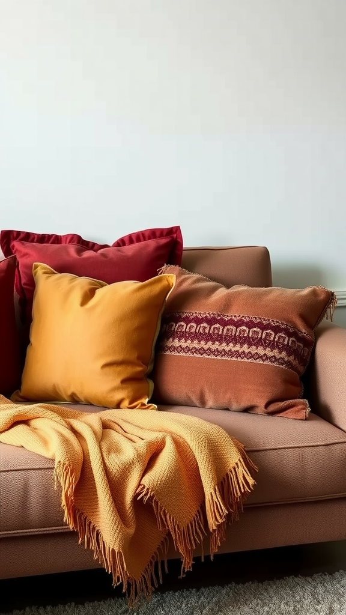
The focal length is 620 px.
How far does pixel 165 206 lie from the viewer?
2.40 metres

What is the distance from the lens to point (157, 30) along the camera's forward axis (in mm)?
2305

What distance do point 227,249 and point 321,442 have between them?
0.88m

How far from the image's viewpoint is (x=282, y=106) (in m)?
2.43

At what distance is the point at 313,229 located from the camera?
8.27ft

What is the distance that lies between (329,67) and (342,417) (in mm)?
1497

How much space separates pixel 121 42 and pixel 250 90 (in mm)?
518

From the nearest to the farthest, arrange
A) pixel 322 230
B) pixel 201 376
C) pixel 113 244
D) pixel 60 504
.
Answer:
pixel 60 504 < pixel 201 376 < pixel 113 244 < pixel 322 230

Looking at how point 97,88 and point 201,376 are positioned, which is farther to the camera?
point 97,88

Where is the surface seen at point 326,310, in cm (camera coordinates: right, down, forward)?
(45, 1, 182)

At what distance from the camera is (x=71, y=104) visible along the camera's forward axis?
7.48 ft

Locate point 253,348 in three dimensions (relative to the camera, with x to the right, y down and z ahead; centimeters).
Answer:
(22, 11, 171)

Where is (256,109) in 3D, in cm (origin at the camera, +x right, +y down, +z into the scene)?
(33, -77, 241)

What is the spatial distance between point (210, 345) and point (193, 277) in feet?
0.93

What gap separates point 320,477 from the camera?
4.85ft

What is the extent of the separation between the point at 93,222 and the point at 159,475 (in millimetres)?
1260

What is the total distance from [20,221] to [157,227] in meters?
0.52

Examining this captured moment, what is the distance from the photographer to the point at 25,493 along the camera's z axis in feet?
4.32

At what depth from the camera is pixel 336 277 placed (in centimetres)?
257

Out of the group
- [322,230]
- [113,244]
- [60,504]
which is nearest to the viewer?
[60,504]

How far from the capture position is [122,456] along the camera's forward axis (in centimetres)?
137

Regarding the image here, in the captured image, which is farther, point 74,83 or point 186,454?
point 74,83
